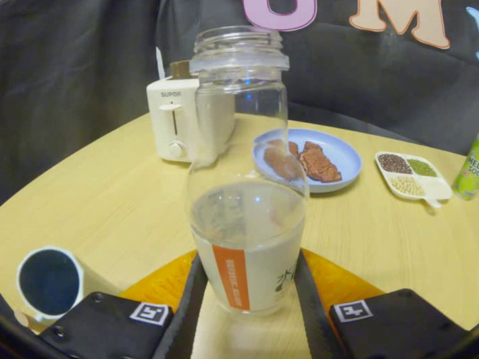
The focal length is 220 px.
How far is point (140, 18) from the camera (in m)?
0.583
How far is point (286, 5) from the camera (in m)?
0.516
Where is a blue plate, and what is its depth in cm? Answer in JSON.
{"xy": [340, 152], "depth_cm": 41.9}
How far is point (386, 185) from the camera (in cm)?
33.5
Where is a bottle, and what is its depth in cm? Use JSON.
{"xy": [246, 187], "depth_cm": 8.6}
